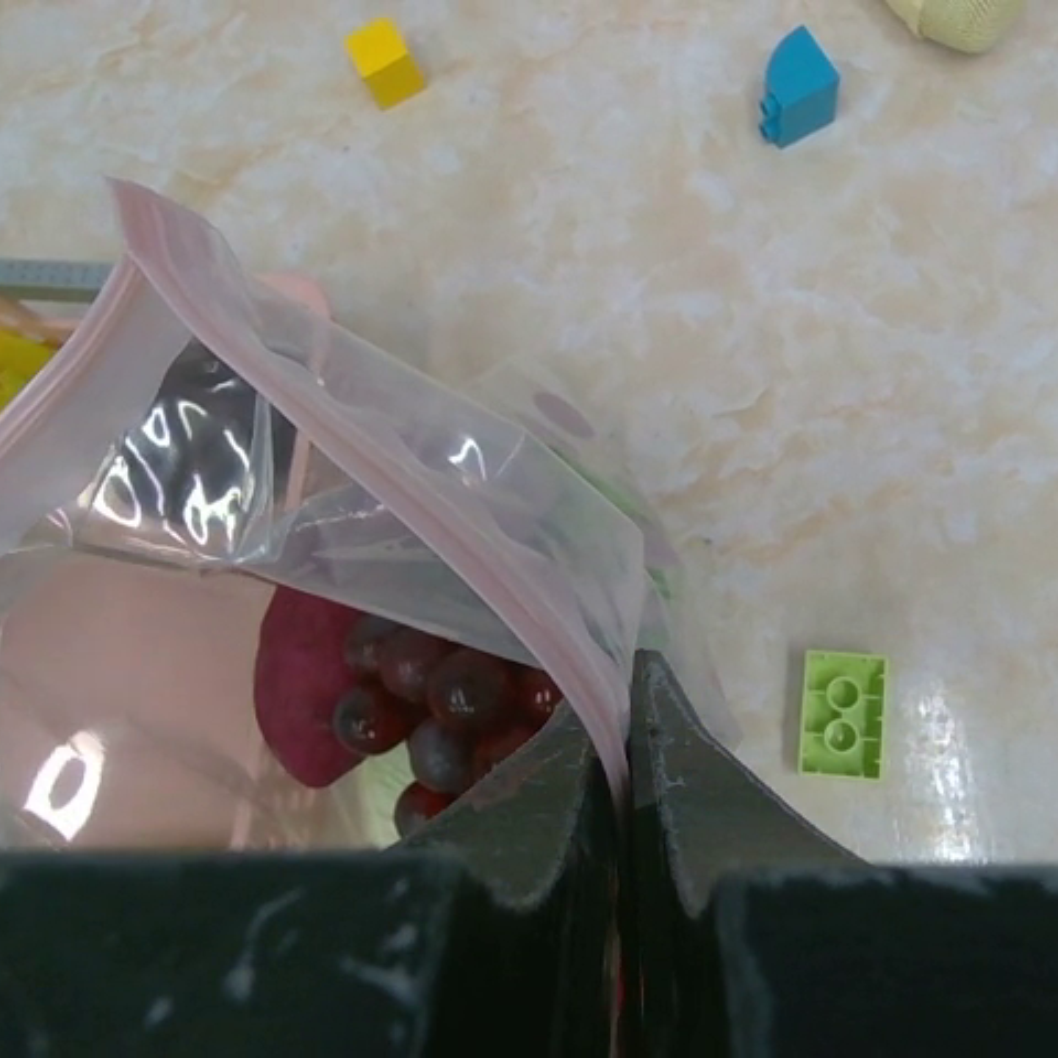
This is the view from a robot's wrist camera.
Is the green block located at [843, 677] narrow enough for the fingers, given they open to 7 cm?
=> Yes
In image coordinates, must the blue block located at [805, 78] move up or down to reach the green block located at [843, 677]?
=> Down
